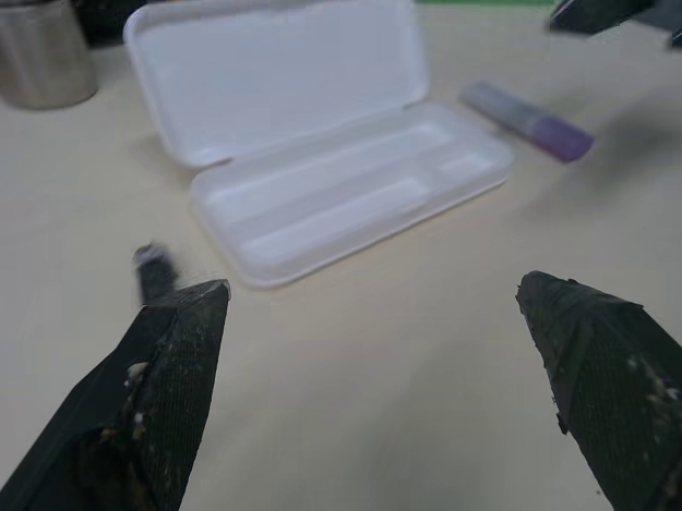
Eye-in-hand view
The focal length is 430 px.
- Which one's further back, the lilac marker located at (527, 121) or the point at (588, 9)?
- the lilac marker located at (527, 121)
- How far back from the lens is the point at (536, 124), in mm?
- around 333 mm
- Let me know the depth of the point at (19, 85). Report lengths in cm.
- around 31.8 cm
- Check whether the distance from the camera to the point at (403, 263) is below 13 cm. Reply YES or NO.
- NO
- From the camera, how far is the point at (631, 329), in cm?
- around 6.8 cm
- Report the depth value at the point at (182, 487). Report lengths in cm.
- around 7.1 cm
